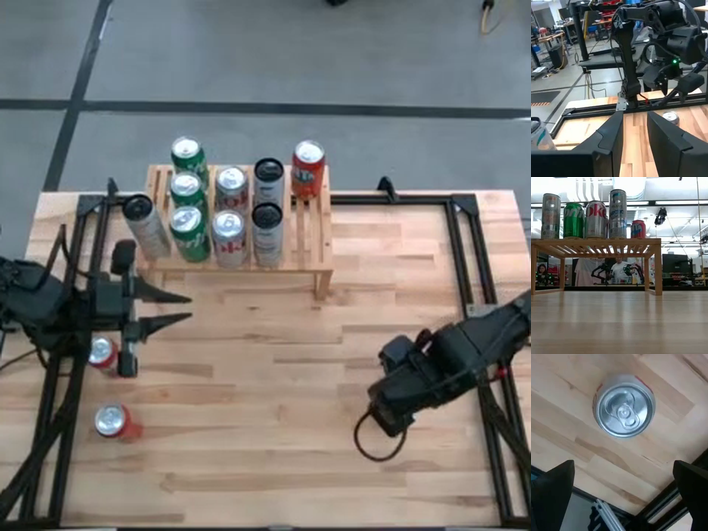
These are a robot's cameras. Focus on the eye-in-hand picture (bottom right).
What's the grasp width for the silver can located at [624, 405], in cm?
6.1

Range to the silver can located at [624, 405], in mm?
149

